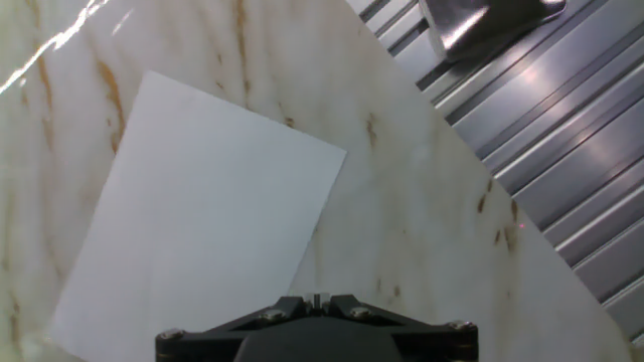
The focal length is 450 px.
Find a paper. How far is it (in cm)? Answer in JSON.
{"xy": [222, 177], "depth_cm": 42.9}
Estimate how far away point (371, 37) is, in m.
0.402
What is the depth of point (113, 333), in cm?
45.4
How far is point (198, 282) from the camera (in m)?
0.437
